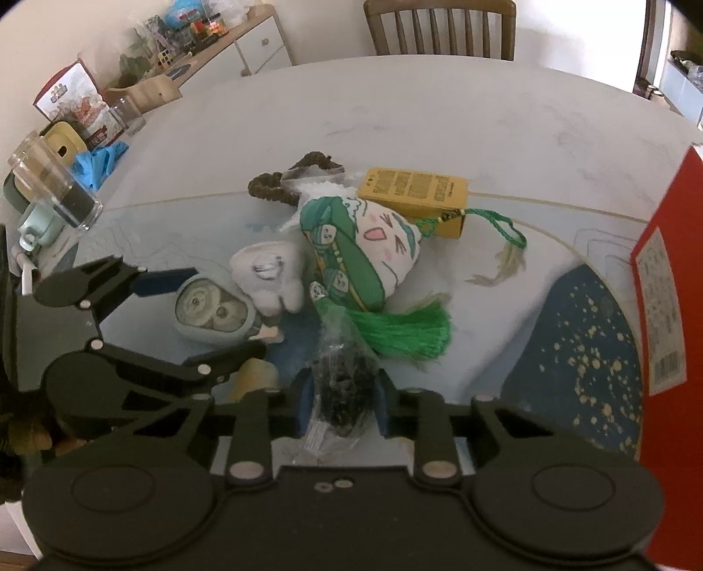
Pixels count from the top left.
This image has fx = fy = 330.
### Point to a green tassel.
<409, 336>

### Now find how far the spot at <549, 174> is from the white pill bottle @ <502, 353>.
No white pill bottle in this image.

